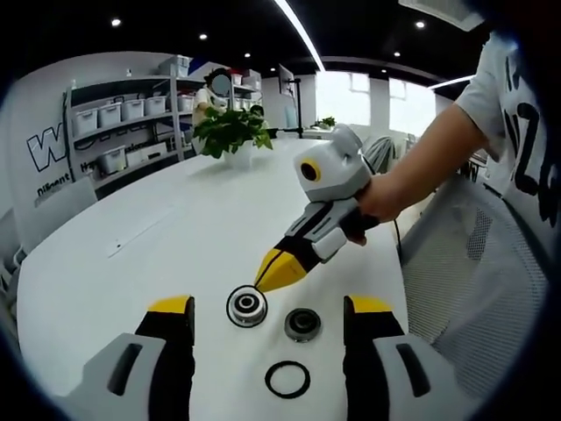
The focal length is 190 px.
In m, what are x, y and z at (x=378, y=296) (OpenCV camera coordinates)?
(0.146, 0.120, 0.219)

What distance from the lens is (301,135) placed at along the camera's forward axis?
2.05 meters

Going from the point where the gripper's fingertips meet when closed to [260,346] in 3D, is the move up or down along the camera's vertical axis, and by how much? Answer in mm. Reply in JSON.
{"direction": "down", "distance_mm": 94}

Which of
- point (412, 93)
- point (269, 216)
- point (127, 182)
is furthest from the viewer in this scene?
point (412, 93)

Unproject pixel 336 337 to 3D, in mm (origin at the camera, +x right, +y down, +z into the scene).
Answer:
(70, 147, 177)

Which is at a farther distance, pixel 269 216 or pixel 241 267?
pixel 269 216

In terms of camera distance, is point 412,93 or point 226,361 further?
point 412,93

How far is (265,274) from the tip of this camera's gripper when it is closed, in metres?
0.06

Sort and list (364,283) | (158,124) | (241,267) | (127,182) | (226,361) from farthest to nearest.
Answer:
(158,124) > (127,182) > (241,267) > (364,283) > (226,361)

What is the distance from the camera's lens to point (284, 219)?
41.6 cm

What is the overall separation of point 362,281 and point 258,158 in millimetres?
881

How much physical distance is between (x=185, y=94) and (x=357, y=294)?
3.50 metres

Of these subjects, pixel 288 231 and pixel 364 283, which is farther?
pixel 364 283

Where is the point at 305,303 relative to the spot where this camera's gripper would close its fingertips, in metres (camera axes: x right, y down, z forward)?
(0.035, 0.061, 0.111)

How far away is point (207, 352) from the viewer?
0.16 meters

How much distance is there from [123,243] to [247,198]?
0.37 meters

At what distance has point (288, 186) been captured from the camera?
594 millimetres

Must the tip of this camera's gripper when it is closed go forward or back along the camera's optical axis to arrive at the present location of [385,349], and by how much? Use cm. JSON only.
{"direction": "back", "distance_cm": 6.8}

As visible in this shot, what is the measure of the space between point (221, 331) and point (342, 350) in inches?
5.75

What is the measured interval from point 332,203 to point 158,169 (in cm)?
291.0

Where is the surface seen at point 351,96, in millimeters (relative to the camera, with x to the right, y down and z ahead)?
(2200, -3488, 4381)

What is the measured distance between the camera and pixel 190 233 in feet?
1.24

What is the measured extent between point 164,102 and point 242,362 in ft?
8.52

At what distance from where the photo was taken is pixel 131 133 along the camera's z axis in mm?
1858

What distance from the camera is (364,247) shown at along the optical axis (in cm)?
31.7

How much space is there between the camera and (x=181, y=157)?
2256 millimetres

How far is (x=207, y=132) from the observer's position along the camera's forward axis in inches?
27.83
